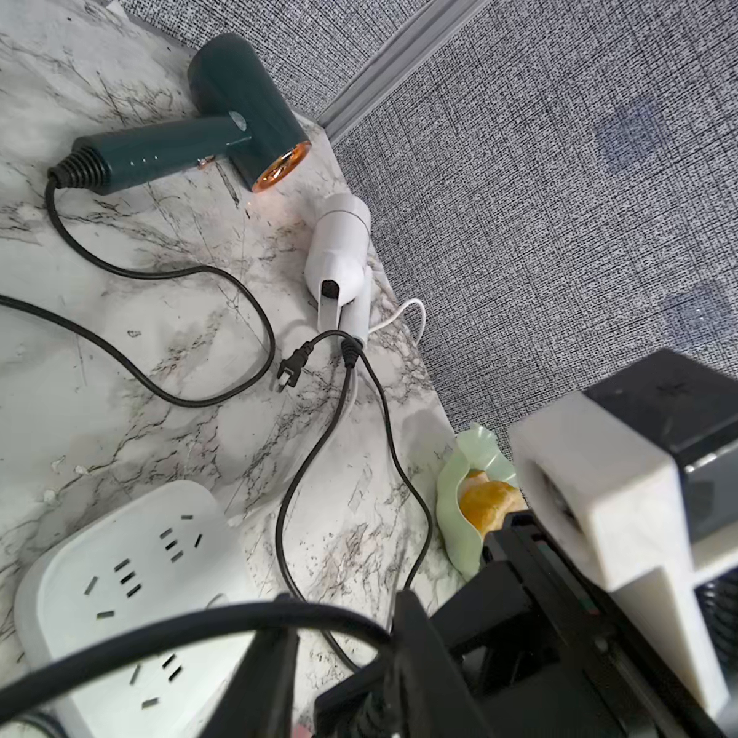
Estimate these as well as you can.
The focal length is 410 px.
**Question:** Is the copper-ringed teal blow dryer left or right of the gripper, and by how much? Roughly is fine.
**Answer:** 3 inches to the left

**Question:** Guess how far the copper-ringed teal blow dryer is from the lens. Roughly is fine.
**Answer:** 15 inches

**Question:** To get the copper-ringed teal blow dryer straight ahead of the gripper, up or down in its camera view?
**Answer:** Up

